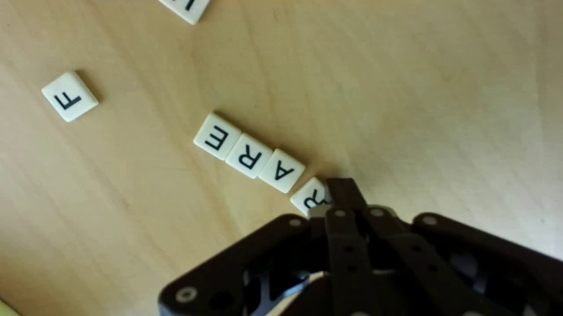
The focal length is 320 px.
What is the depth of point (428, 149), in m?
0.163
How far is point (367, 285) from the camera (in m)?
0.080
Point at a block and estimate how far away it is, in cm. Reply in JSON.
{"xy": [67, 93], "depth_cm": 15.4}
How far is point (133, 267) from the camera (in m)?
0.194
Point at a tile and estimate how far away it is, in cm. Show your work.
Location: (282, 170)
Opposite edges: (267, 162), (296, 181)
Apparent span = √((296 - 267)² + (181 - 162)²) = 35 px
True span ≈ 1.8 cm
Depth = focal length · true span / apparent span = 320 · 1.8 / 35 = 16.5 cm
